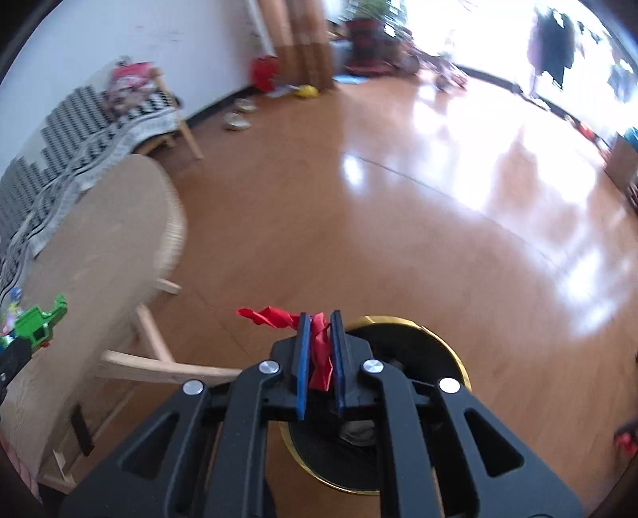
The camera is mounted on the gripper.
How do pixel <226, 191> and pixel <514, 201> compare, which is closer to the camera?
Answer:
pixel <514, 201>
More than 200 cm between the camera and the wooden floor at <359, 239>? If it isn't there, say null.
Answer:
no
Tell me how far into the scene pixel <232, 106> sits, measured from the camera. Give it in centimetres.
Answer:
168.4 cm
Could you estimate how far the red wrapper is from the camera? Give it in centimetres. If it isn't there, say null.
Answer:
11.0 cm
